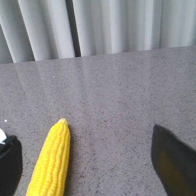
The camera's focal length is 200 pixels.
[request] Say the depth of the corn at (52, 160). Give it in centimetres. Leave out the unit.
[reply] 29.9
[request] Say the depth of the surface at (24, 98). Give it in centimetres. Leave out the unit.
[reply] 53.0
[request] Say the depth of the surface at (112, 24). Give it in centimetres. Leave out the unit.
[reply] 67.2
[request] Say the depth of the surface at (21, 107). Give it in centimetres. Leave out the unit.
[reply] 50.0
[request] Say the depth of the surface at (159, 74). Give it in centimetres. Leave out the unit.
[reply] 56.9
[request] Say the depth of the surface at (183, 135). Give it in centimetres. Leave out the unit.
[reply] 38.0
